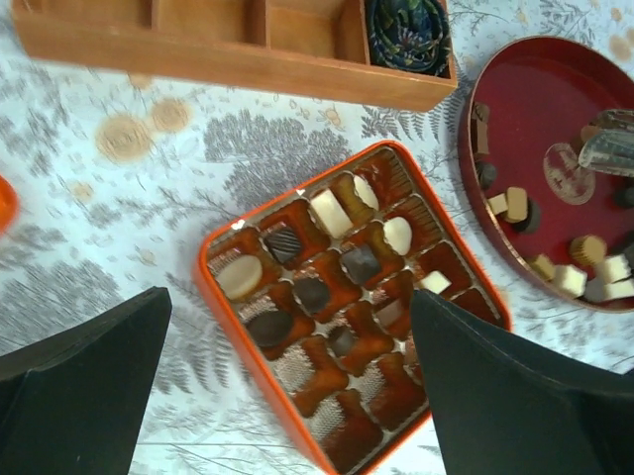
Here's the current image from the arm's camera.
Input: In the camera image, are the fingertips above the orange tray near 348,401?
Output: Yes
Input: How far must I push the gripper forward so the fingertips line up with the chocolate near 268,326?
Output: Approx. 6.2 centimeters
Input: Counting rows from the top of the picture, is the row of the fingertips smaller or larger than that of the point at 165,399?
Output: Smaller
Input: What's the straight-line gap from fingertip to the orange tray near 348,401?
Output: Approx. 18.2 centimeters
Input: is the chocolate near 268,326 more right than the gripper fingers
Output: No
